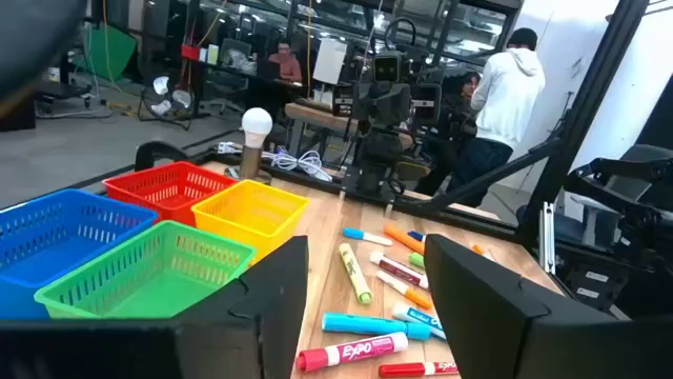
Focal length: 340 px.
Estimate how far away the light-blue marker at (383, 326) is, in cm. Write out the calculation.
Actual size: about 12.3 cm
Edge pixels: (322, 321), (430, 331)
Size in pixels = sqrt((430 - 322)^2 + (331 - 321)^2) = 108 px
Depth = focal length * actual size / size in pixels = 340 * 12.3 / 108 = 38.7 cm
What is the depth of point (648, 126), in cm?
231.7
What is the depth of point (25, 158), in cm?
249.8
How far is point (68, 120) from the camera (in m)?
3.496
